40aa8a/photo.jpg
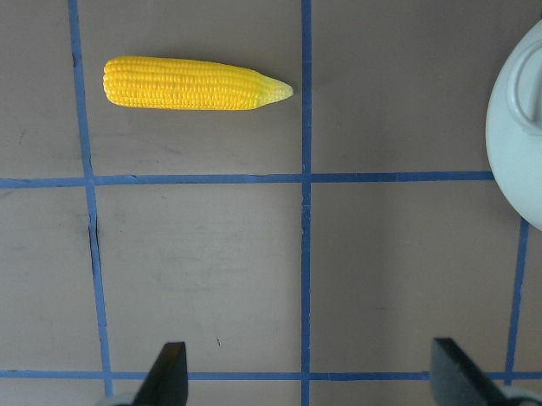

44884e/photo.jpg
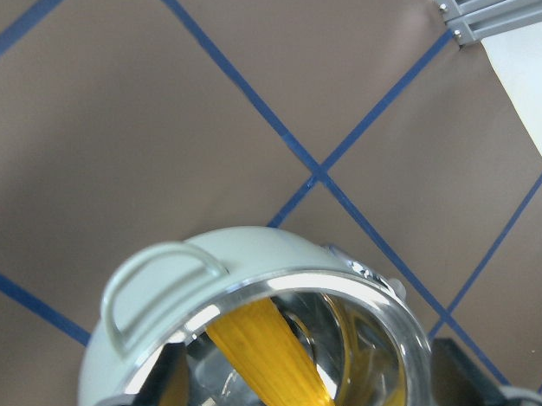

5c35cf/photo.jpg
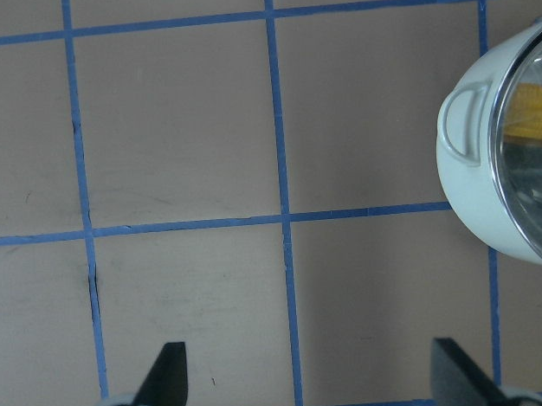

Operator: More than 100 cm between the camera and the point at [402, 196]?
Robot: No
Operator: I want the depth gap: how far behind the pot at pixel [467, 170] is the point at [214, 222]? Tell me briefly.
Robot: Something like 11.5 cm.
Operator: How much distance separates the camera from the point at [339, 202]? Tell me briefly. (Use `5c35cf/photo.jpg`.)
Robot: 47.1 cm or so.
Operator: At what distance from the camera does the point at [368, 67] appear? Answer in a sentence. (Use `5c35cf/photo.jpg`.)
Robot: It's roughly 46.1 cm from the lens.
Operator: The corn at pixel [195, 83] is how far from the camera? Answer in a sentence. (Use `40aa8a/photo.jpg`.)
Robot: Its depth is about 37.7 cm.
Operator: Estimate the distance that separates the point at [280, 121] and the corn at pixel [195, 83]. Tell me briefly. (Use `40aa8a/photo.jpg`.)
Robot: Roughly 9.8 cm in a straight line.
